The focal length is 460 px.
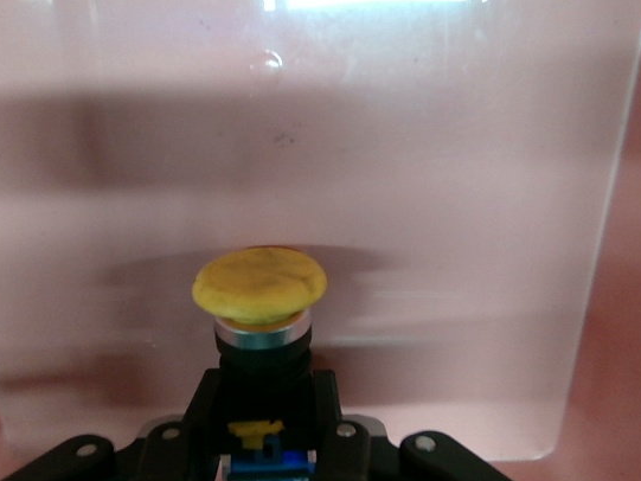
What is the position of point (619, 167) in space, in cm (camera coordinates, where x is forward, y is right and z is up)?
(14.3, 9.2, 2.2)

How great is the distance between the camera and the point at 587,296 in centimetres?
16.1

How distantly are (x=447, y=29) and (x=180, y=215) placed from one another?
10.0 cm

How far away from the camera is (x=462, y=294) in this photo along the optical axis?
16.3 cm

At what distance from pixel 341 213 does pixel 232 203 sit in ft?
0.117

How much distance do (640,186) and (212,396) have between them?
14.1cm

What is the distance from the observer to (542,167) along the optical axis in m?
0.147

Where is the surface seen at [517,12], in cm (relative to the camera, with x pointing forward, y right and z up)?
(13.1, 5.6, 6.5)

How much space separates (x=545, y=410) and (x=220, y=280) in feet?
0.442

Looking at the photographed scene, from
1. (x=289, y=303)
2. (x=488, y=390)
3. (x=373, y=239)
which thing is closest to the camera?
(x=289, y=303)

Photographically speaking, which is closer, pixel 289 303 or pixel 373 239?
pixel 289 303

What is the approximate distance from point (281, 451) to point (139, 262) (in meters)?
0.077

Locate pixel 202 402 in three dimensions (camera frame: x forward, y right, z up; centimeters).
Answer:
(13.7, -3.6, -4.9)

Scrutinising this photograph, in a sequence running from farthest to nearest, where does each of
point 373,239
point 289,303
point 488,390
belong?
point 488,390
point 373,239
point 289,303

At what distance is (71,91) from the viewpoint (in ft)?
0.440

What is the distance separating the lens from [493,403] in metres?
0.180

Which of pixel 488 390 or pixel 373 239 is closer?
pixel 373 239

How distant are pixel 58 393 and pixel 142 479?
0.104 m

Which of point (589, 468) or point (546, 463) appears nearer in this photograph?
point (589, 468)

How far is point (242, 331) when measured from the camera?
0.430 feet

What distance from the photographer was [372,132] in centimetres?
14.2

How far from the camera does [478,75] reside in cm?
13.7

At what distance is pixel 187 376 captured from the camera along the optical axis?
172 millimetres
